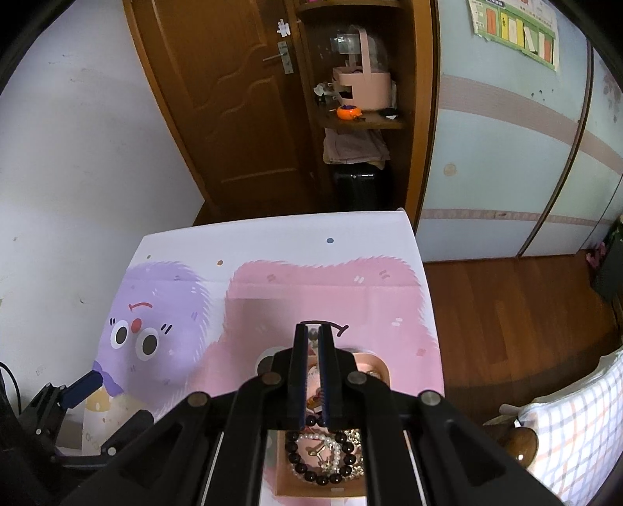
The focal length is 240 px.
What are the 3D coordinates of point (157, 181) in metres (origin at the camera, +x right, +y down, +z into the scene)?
(-0.890, -0.431, 1.139)

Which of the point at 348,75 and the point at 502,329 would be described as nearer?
the point at 348,75

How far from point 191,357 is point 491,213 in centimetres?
116.9

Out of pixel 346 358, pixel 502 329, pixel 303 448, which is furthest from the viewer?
pixel 502 329

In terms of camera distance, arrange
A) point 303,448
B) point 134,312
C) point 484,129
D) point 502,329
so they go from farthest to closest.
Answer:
point 502,329
point 484,129
point 134,312
point 303,448

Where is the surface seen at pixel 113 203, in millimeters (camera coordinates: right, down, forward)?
(-934, -255, 830)

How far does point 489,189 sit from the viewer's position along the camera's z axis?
739 mm

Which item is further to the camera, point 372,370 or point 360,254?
point 360,254

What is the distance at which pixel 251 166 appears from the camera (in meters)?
1.466

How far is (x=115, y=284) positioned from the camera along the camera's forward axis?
0.836 meters

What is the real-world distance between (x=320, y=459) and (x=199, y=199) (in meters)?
1.731

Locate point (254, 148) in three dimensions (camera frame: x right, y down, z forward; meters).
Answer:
(-0.353, -0.656, 1.359)

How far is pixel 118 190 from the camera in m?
0.850

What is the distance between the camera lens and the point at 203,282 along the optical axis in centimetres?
41.8

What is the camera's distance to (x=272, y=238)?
0.460 meters

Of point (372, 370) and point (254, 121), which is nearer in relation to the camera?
point (372, 370)

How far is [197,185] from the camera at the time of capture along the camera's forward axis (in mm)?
1543

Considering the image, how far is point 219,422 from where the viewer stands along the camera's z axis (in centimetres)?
5.9

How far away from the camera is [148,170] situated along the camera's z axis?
105.3 centimetres

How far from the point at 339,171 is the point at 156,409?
3.476 ft

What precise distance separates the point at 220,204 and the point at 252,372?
163.4 cm

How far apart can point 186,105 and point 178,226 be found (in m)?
0.777

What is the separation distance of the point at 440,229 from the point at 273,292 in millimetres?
860
